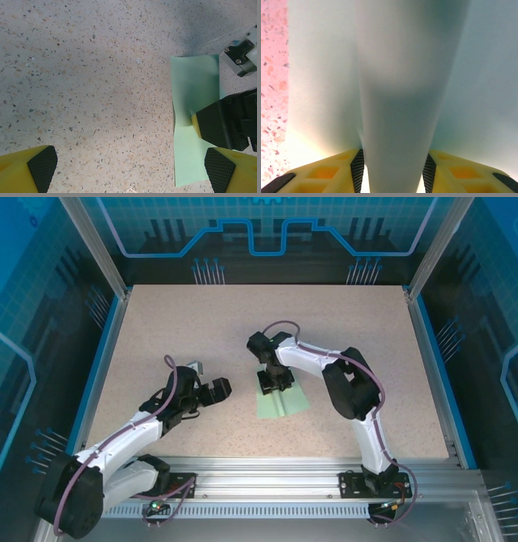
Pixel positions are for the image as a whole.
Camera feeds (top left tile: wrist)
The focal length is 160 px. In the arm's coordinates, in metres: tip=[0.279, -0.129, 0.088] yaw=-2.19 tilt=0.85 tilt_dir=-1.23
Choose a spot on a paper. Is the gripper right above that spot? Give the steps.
Paper: at (194, 93)
Spot straight below the gripper: (88, 142)
Gap right in the image ≈ 0.175 m
Gap up in the image ≈ 0.071 m
Image right, in the arm's axes = (cos(yaw), sin(yaw)) = (cos(-2.19), sin(-2.19)) = (-0.580, -0.814)
Image up, in the arm's axes = (-sin(yaw), cos(yaw)) = (0.814, -0.580)
Move = gap right · image right + gap up · image up = 0.175 · (-0.580, -0.814) + 0.071 · (0.814, -0.580) = (-0.044, -0.184) m
New position = tip + move = (0.279, -0.129) + (-0.044, -0.184) = (0.235, -0.313) m
Distance to move = √((-0.044)² + (-0.184)²) = 0.189 m
Lined up (within 0.02 m)? 0.189 ≥ 0.02, so no
